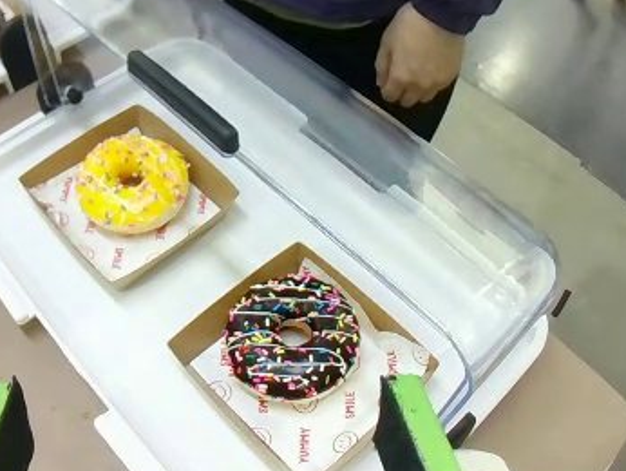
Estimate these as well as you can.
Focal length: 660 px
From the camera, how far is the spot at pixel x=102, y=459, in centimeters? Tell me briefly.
The spot at pixel x=102, y=459 sits about 42.2 cm away.
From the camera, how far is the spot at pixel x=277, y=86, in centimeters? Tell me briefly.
The spot at pixel x=277, y=86 sits about 42.9 cm away.
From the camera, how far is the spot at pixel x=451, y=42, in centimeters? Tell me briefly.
The spot at pixel x=451, y=42 sits about 58.9 cm away.
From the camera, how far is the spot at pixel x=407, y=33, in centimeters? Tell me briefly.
The spot at pixel x=407, y=33 sits about 59.1 cm away.
